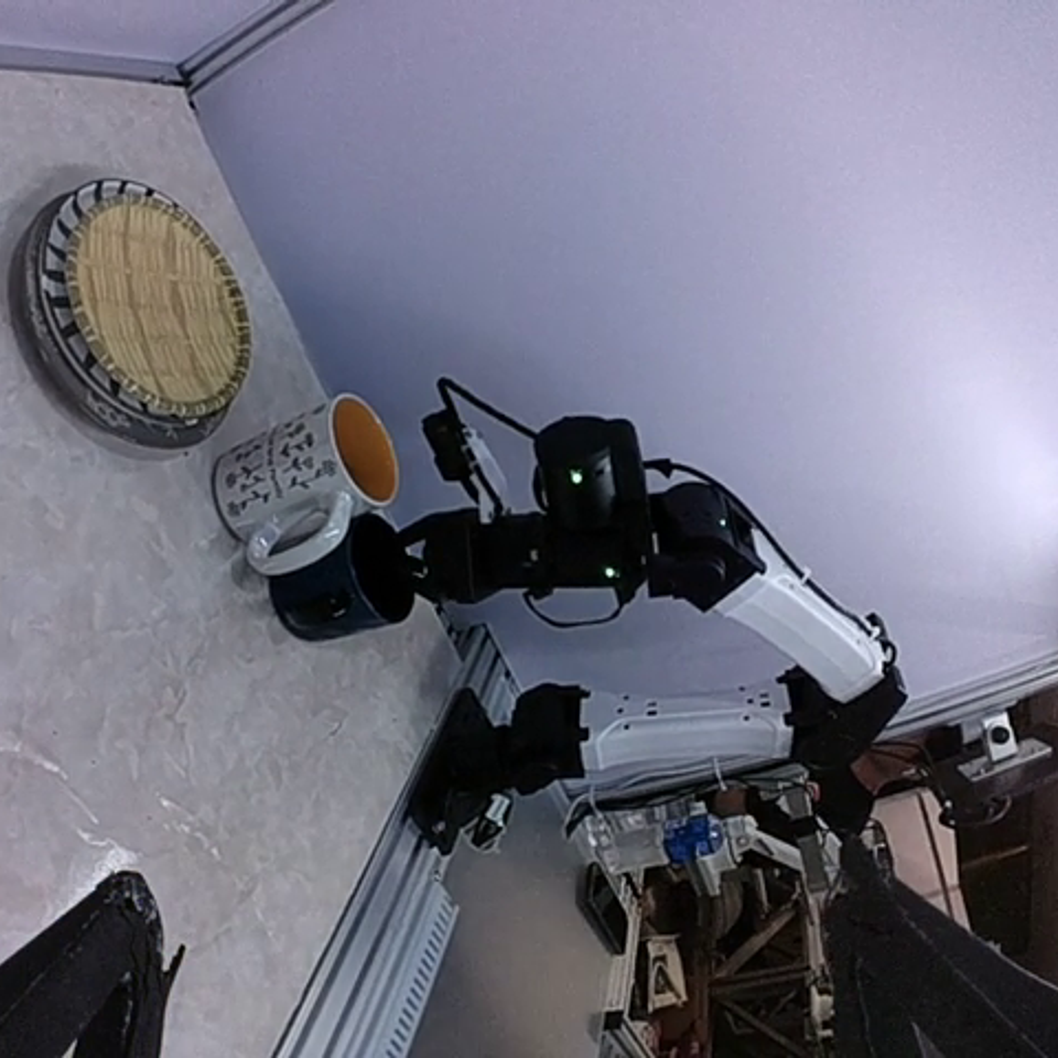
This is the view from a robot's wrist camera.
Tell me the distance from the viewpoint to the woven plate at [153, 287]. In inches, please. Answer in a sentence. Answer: The distance between the lens and the woven plate at [153, 287] is 20.6 in.
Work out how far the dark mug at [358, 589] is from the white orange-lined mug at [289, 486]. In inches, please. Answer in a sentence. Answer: Measured point to point, the dark mug at [358, 589] and the white orange-lined mug at [289, 486] are 3.5 in apart.
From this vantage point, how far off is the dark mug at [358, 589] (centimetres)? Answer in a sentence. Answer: The camera is separated from the dark mug at [358, 589] by 56.2 cm.
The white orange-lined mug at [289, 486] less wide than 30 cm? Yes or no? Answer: Yes.
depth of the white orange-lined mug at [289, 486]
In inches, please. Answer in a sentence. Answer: The estimated depth of the white orange-lined mug at [289, 486] from the camera is 21.3 in.
